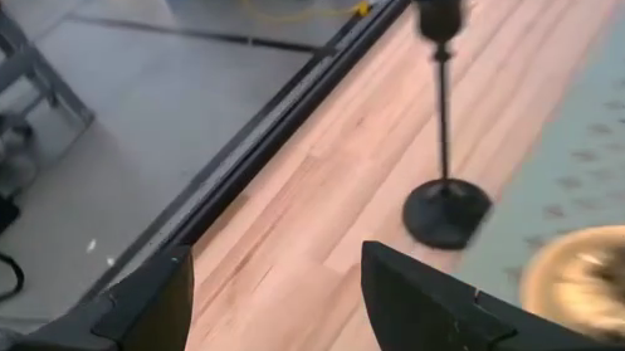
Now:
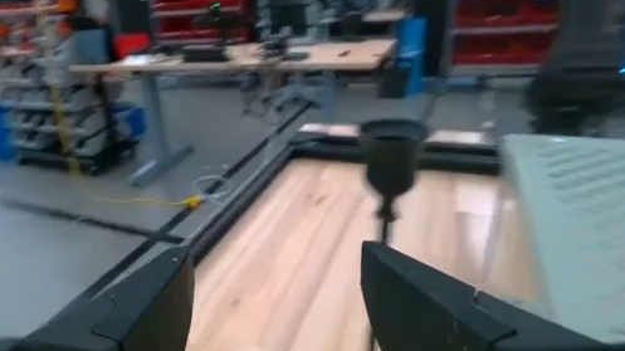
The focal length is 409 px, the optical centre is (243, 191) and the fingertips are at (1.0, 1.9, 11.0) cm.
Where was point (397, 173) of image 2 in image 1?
[444, 25]
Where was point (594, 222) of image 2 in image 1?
out of view
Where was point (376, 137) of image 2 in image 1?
out of view
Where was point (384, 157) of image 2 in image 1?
[429, 13]
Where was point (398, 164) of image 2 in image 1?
[443, 17]
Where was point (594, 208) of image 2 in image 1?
out of view
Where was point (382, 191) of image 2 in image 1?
[434, 39]
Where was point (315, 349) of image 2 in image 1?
[416, 162]
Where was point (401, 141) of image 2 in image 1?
out of view
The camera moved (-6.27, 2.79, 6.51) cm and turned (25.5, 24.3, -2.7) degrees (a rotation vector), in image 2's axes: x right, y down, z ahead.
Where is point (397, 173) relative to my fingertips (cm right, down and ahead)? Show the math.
In image 1: (444, 25)
Lens distortion: small
Without the rotation = (444, 25) rotated by (-25.5, -24.3, 2.7) degrees = (250, 228)
Parallax in x = 250 - 397 = -147 px
Pixels from centre = 250 - 243 = 7 px
Depth = (focal length * move right - pixels from centre * move ahead) / parallax = (409 * (-6.27) - 7 * 6.51) / (-147) = (-2564.43 - 45.57) / (-147) = -2610 / (-147) = 17.8 cm
Right of the camera = (x - centre x) * depth / focal length = (397 - 243) * 17.8 / 409 = 6.7 cm
Down from the camera = (y - centre y) * depth / focal length = (173 - 191) * 17.8 / 409 = -0.8 cm
From the fingertips = (right, down, depth) - fingertips = (6.7, -0.8, 17.8) - (1.0, 1.9, 11.0) = (5.7, -2.7, 6.8) cm
Would the fingertips close on that exact spot? no
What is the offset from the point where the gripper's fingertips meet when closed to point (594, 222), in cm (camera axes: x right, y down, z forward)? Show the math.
In image 1: out of view, so can't triangulate
Estimated depth ≈ 18.9 cm
Right of the camera ≈ 16.4 cm
Down from the camera ≈ 1.5 cm
From the fingertips = (right, down, depth) - fingertips = (16.4, 1.5, 18.9) - (1.0, 1.9, 11.0) = (15.4, -0.4, 7.9) cm
Would the fingertips close on that exact spot? no
